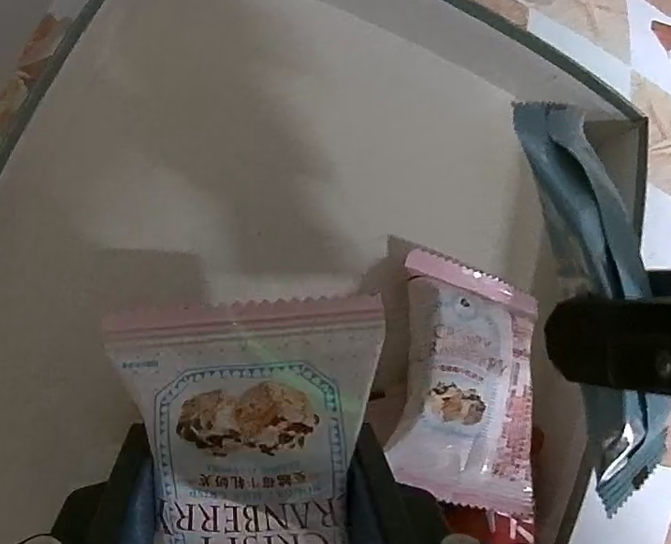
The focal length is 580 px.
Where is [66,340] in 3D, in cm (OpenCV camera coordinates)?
(-8.2, 2.1, 16.3)

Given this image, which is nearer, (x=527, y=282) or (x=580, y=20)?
(x=527, y=282)

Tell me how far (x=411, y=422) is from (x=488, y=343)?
3.7 centimetres

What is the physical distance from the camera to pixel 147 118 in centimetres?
18.4

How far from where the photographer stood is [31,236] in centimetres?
16.6

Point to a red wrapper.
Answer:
(507, 543)

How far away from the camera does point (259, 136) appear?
7.59 inches

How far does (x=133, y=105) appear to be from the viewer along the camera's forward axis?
0.601ft

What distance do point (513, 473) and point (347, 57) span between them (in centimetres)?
15.8

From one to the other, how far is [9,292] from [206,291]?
0.209 feet

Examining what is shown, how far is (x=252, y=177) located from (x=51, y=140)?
6.9cm

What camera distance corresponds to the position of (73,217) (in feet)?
0.560

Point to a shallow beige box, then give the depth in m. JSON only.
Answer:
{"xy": [170, 108], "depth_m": 0.186}

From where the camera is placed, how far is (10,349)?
157mm

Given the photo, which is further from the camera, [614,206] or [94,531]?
[614,206]

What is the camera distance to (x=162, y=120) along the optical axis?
0.606 ft

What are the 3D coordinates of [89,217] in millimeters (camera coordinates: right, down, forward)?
(-78, -18, 172)

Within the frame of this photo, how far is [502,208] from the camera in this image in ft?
0.699

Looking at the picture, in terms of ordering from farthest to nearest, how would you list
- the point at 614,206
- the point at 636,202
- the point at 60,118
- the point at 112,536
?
the point at 636,202 → the point at 60,118 → the point at 614,206 → the point at 112,536
